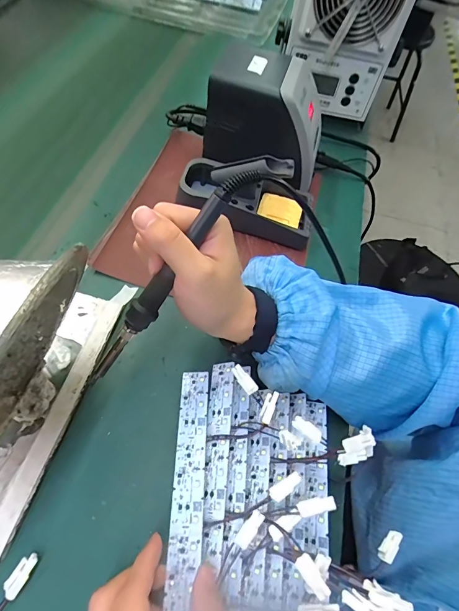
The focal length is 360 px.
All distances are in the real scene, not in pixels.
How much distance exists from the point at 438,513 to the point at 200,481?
202 mm

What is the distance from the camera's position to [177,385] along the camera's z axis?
1.119ft

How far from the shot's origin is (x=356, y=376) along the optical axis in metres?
0.31

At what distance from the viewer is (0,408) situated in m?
0.28

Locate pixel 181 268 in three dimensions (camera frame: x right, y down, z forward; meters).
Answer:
(-0.032, -0.025, 0.236)

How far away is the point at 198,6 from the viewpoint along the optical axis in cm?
82.3

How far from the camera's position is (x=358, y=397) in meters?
0.32

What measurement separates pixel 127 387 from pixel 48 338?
82 mm

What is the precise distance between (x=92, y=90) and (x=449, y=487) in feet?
2.17

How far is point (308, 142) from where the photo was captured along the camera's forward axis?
0.45 meters

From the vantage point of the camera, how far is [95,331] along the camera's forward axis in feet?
1.14

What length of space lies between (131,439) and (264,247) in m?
0.27

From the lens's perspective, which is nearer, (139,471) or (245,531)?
(245,531)

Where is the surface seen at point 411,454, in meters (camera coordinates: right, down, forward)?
(0.185, 0.151, 0.363)

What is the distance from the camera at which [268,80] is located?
0.42 metres

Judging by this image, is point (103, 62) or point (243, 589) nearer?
point (243, 589)

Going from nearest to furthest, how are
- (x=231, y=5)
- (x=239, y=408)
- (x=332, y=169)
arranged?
(x=239, y=408), (x=332, y=169), (x=231, y=5)

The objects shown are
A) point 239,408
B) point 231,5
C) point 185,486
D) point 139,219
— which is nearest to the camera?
point 139,219

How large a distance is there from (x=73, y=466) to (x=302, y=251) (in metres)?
0.33

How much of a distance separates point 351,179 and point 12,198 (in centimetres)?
46.6

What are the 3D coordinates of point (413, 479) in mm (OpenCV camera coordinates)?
(165, 156, 322)

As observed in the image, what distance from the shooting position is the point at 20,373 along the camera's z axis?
291 millimetres

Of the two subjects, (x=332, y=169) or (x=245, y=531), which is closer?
(x=245, y=531)
